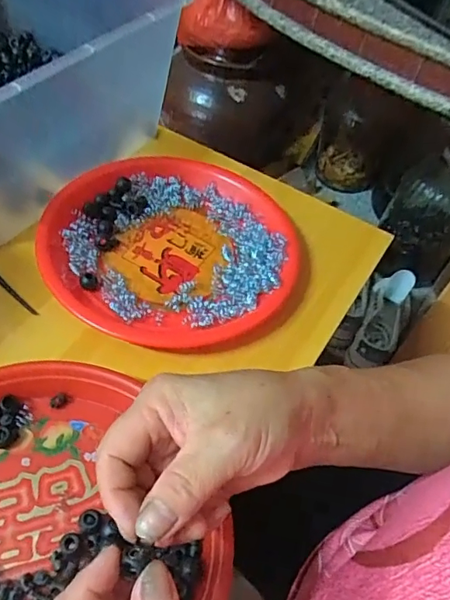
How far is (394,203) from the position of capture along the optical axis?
1.097 metres

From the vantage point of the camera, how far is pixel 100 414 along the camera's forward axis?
0.367 m

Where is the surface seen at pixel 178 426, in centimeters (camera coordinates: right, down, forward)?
(-2.3, 6.1, 23.4)

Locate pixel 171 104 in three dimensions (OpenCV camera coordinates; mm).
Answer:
(-117, -399, 1109)

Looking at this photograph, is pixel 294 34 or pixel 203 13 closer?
pixel 294 34

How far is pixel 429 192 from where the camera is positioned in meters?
1.028

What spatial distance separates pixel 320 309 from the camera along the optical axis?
1.580 ft

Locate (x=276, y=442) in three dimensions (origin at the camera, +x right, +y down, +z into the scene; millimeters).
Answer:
(23, 67, 231)

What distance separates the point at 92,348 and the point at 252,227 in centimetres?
19.6

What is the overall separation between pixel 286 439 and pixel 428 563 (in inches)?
3.11

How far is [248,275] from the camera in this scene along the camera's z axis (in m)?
0.457

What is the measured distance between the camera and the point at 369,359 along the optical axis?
0.937 meters

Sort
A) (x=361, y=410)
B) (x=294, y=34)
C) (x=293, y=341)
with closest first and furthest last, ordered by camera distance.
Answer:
1. (x=361, y=410)
2. (x=293, y=341)
3. (x=294, y=34)

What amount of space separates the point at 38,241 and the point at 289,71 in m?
0.923

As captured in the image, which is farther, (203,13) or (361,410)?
(203,13)

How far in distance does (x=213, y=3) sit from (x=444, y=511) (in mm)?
1003

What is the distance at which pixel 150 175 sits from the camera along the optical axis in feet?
1.721

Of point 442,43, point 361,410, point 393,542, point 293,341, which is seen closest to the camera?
point 393,542

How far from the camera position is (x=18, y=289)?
426 mm

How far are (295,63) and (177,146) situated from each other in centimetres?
67.6

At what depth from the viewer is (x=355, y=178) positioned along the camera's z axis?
4.443 ft

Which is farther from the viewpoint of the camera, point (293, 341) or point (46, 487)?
point (293, 341)

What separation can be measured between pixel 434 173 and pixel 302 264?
2.175 feet
